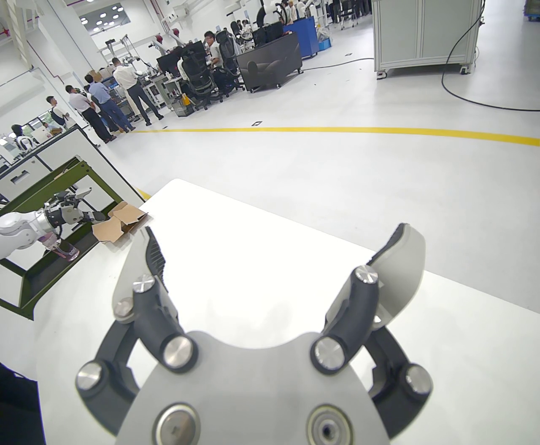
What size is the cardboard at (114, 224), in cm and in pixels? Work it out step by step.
Actual span ≈ 13.8 cm
Endpoints: (98, 239), (136, 207)
Span in the image = √((136 - 98)² + (239 - 207)²) = 50 px
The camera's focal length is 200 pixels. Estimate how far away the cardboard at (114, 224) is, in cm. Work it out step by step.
Distance from the camera = focal length · actual span / span in the image = 200 · 13.8 / 50 = 55.2 cm
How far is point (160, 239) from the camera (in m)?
0.53
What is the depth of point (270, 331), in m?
0.29
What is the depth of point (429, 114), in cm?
158.5
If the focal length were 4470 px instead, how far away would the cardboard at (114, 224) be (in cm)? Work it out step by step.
Distance from the camera = focal length · actual span / span in the image = 4470 · 13.8 / 50 = 1233.7 cm
